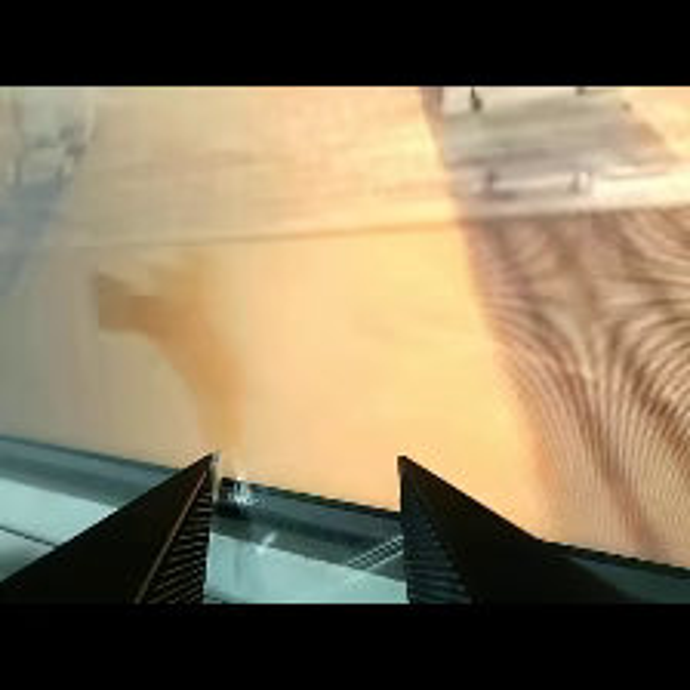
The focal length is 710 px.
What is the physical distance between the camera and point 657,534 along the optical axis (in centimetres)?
31.3

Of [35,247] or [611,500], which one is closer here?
[611,500]

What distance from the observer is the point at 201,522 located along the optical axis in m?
0.18

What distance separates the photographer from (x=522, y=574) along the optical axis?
12.9 centimetres

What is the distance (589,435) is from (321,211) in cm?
19.0

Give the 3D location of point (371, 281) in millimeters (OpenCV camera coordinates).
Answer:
(39, -56, 390)

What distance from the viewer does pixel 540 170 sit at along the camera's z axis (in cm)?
33.3

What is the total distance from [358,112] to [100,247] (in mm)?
227

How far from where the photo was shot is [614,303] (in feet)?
1.04

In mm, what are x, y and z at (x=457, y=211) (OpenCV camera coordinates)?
(80, -87, 358)

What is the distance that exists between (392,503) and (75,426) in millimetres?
278

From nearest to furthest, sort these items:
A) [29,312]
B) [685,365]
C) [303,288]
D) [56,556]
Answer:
[56,556], [685,365], [303,288], [29,312]

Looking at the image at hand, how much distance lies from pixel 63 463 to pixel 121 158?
0.778 feet

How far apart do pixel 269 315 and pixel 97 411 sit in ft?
0.59

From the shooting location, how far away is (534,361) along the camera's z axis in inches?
13.39

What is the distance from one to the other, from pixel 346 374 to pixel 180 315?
0.14 m

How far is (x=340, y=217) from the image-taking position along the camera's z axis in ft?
1.31

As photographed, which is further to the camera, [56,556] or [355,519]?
[355,519]

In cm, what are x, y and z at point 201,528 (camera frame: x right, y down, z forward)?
(-2.5, 3.7, 17.9)

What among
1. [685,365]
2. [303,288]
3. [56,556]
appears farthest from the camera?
[303,288]

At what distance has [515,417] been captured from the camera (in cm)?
34.7

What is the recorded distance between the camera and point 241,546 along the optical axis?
1.465 feet
